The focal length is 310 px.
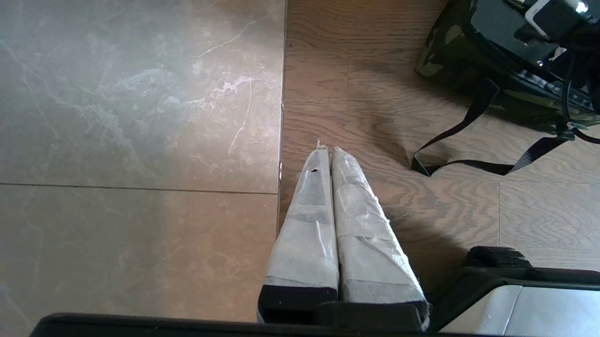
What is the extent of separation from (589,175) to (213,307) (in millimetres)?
795

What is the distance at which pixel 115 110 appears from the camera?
0.616 m

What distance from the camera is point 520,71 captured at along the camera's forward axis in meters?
0.459

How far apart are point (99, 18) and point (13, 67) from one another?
211 millimetres

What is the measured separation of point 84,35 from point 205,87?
0.282 meters

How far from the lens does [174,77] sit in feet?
2.032

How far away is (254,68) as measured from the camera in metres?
0.623

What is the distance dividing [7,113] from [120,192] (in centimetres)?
30.4

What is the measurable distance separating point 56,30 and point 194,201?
472mm

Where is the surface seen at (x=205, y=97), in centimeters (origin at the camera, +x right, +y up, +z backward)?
(-19.4, 15.3, -61.7)

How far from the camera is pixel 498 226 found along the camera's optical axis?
60.2 cm

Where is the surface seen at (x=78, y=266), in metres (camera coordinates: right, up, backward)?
(-0.451, -0.192, -0.607)

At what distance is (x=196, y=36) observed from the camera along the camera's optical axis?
62.6cm

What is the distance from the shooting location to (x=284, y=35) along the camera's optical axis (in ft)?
2.054

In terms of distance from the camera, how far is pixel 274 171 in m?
0.607

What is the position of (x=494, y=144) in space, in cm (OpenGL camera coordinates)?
(39.5, 5.6, -60.9)

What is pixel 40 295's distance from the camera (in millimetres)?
610

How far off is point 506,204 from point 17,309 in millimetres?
1016
